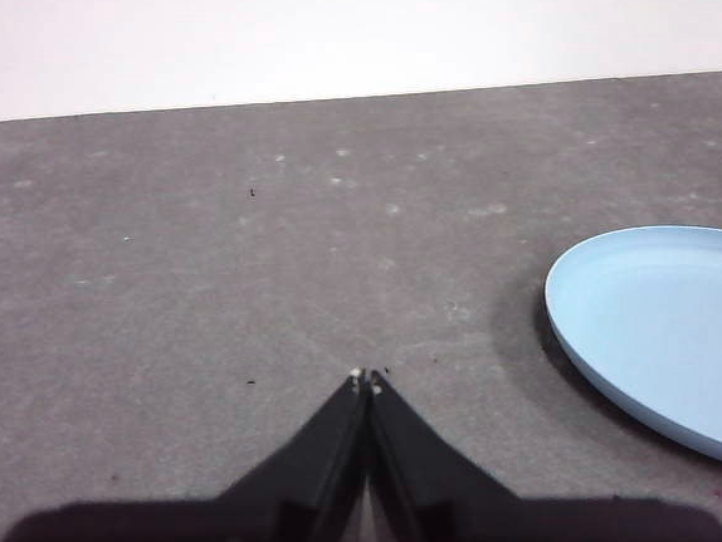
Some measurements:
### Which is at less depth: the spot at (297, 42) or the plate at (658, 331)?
the plate at (658, 331)

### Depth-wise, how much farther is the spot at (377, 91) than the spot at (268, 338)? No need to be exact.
roughly 43 cm

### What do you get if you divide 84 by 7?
It's 12

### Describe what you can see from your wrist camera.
A light blue plate sits on a mottled grey surface, partly cut off by the right edge of the view. The dark fingers of my gripper come together at the bottom, and a plain white background runs along the top. The rest of the surface is bare apart from small specks and marks.

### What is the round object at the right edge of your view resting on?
It is resting on a dark grey, speckled surface.

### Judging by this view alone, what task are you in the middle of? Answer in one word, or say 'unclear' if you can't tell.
Unclear

